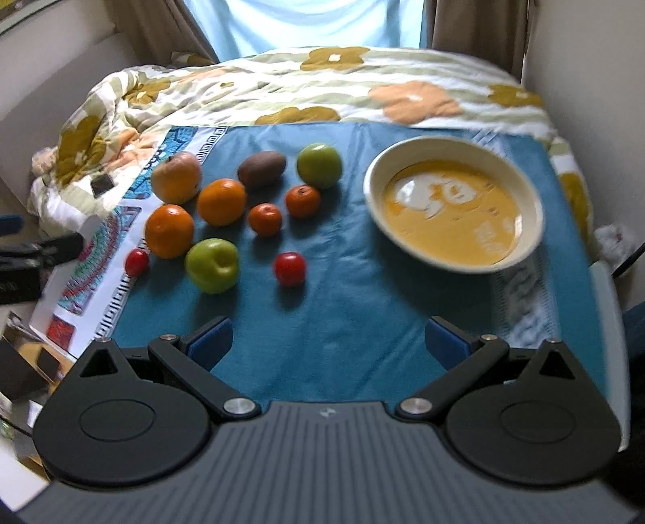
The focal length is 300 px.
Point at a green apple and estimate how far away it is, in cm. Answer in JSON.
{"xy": [211, 263], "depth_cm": 26.2}
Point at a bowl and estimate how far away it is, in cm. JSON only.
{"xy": [406, 153], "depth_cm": 35.5}
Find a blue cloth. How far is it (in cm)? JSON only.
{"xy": [343, 337], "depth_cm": 25.1}
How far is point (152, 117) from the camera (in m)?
0.983
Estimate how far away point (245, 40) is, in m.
1.411
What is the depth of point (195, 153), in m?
0.454
